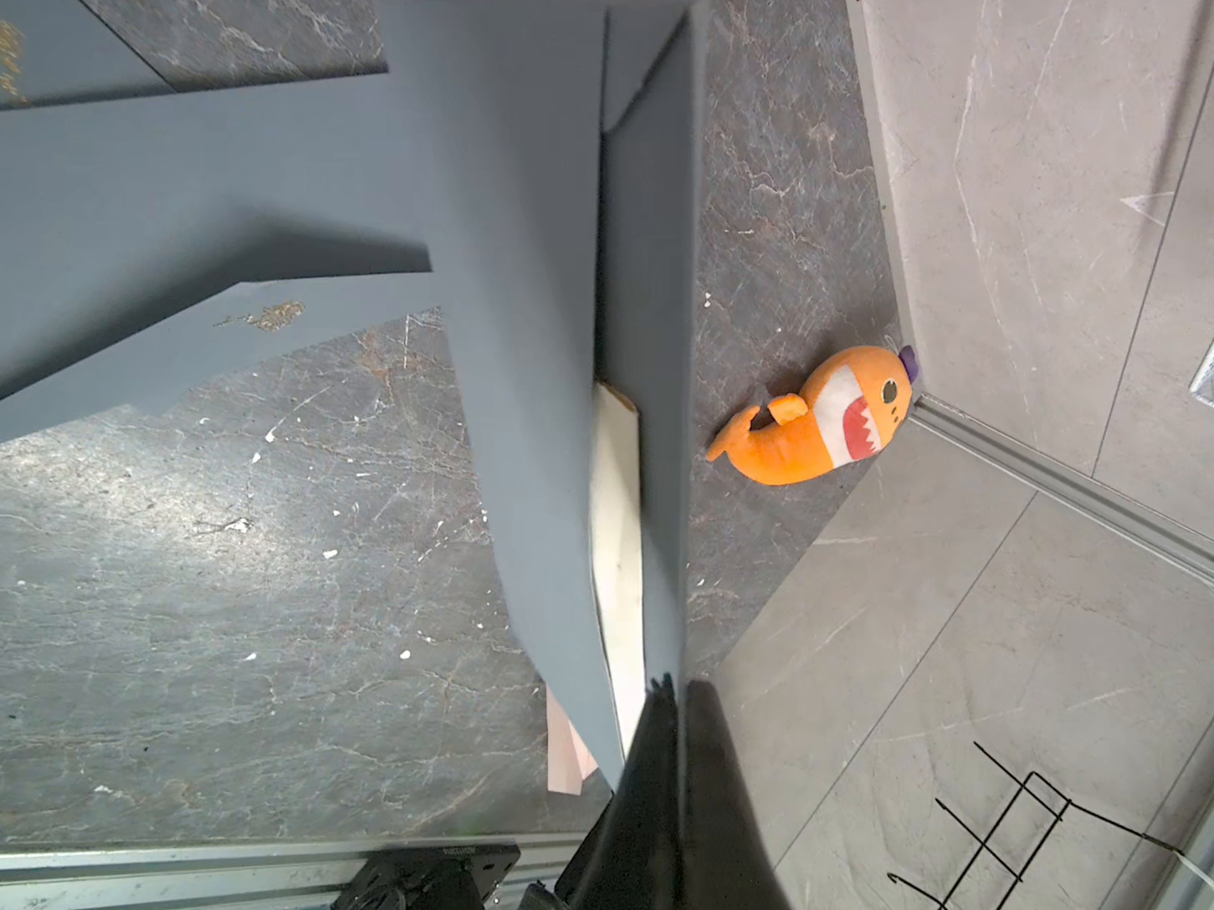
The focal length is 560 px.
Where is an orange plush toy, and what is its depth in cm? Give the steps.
Position in the image: (841, 418)
Edges: (741, 472), (917, 367)
Span in pixels = √((917 - 741)² + (472 - 367)²) = 205 px
Actual span ≈ 21.3 cm
Depth = focal length · actual span / span in pixels = 560 · 21.3 / 205 = 58.2 cm
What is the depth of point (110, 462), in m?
0.254
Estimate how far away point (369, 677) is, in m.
0.397
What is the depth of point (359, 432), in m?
0.321
